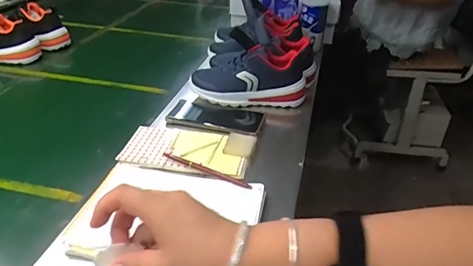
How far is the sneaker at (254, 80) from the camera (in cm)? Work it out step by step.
Edge pixels: (190, 78), (305, 78)
True size across the line of sight ≈ 21.7 cm
Size in pixels = 305 - 190 = 115 px
Focal length ≈ 400 px
Depth = focal length × true size / size in pixels = 400 × 21.7 / 115 = 75.5 cm
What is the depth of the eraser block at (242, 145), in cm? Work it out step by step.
Edge pixels: (226, 142), (254, 147)
True size across the line of sight ≈ 4.4 cm
Size in pixels = √((254 - 226)² + (147 - 142)²) = 28 px
Depth = focal length × true size / size in pixels = 400 × 4.4 / 28 = 62.9 cm
